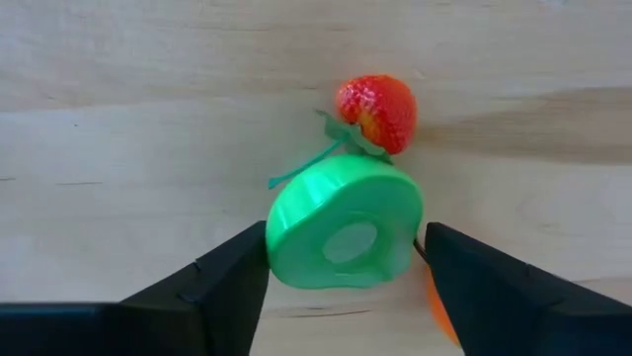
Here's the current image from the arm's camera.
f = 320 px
the red strawberry near 376,112 left/right from fingers = right 0.8 cm
the green toy fruit slice near 344,232 alignment move from the tool axis = left 0.2 cm / up 0.8 cm
range to the green toy fruit slice near 344,232 = 9.5 cm
Up/down to aim the gripper at the red strawberry near 376,112 (camera frame) = up
